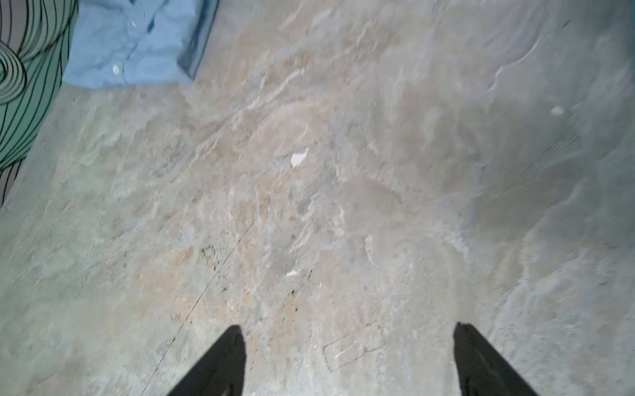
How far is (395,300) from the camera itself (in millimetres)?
255

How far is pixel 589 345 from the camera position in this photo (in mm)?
193

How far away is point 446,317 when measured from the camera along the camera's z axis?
0.235 m

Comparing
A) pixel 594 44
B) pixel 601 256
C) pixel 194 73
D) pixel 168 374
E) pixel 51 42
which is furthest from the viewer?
pixel 51 42

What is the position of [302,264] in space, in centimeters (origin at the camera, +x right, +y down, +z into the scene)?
(-1.2, 5.9, 29.9)

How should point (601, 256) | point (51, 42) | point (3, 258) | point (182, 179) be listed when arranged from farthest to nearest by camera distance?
1. point (51, 42)
2. point (3, 258)
3. point (182, 179)
4. point (601, 256)

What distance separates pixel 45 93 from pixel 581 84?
86.8 cm

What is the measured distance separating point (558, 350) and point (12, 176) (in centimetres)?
85.4

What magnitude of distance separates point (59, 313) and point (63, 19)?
1.824 ft

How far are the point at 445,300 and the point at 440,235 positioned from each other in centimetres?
4.8

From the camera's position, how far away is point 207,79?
0.435 meters

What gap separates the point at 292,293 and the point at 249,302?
0.048 metres

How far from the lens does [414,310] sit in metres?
0.247

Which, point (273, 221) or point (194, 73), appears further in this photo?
point (194, 73)

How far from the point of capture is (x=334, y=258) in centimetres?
28.7

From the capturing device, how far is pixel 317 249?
0.973 ft

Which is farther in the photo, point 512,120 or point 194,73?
point 194,73

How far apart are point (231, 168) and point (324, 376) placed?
22.7 cm

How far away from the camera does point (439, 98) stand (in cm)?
27.7

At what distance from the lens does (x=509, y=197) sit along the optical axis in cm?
23.3

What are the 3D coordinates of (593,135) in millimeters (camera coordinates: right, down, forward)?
(219, -46, 215)

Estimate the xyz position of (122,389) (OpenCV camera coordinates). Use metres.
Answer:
(-0.203, 0.186, 0.360)

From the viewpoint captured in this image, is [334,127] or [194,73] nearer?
[334,127]
